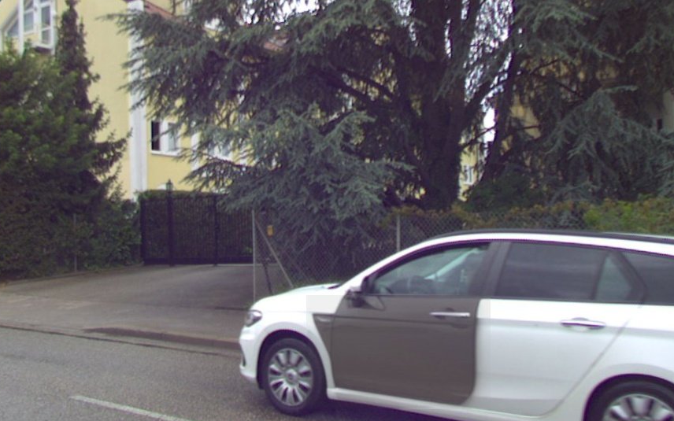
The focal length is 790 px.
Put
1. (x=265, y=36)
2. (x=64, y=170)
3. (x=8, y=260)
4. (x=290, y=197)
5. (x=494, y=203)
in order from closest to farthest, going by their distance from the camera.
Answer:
(x=265, y=36), (x=494, y=203), (x=290, y=197), (x=8, y=260), (x=64, y=170)

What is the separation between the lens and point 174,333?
35.6 feet

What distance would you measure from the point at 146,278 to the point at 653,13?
477 inches

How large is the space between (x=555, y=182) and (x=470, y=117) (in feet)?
9.41

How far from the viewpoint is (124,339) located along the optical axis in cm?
1098

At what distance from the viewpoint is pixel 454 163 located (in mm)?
16391

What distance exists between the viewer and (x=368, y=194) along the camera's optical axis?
11.1m

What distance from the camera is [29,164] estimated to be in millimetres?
18755

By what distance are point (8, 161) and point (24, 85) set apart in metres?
1.94

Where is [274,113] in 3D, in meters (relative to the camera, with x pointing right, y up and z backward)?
(-1.06, 1.56, -12.99)

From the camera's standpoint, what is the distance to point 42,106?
858 inches

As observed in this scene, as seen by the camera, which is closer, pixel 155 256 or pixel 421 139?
pixel 421 139

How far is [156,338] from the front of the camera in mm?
10785

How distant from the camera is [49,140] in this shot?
1942 cm

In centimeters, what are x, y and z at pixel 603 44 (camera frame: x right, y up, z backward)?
(420, 258, -1304)

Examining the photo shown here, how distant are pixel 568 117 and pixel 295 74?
5.52m

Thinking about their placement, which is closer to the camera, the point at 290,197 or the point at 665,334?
the point at 665,334

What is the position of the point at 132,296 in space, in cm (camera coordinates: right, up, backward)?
(-420, -171, -1574)

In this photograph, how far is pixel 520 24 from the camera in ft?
40.4

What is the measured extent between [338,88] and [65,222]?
28.6 ft

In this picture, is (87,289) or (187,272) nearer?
(87,289)

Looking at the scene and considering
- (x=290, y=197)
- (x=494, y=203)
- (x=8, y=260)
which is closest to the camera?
(x=494, y=203)

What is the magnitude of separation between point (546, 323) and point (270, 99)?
863 cm
